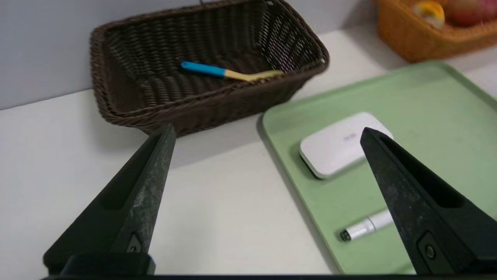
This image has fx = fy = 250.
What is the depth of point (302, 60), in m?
0.374
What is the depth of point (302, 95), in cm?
43.0
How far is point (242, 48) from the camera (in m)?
0.461
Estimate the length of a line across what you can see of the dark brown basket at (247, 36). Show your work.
Real size ≈ 29.7 cm
Edges: (94, 87), (323, 45)
Size in the image = sqrt((323 - 94)^2 + (87 - 45)^2) = 233 px
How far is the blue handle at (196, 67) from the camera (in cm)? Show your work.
Real size ≈ 7.8 cm
Edges: (180, 64), (224, 73)
Size in the image = sqrt((224 - 180)^2 + (73 - 64)^2) = 45 px
Distance from the camera = focal length * real size / size in the image = 250 * 7.8 / 45 = 43.3 cm
